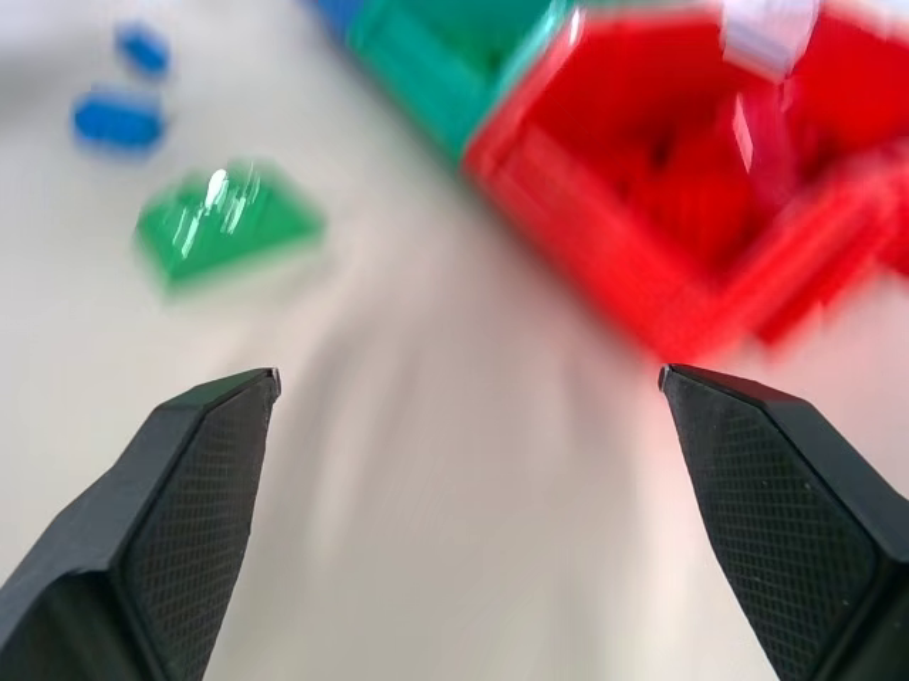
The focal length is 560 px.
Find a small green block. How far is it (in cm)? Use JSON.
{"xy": [225, 216], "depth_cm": 19.9}
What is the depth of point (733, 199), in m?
0.209
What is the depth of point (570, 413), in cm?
17.8
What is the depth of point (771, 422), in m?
0.071
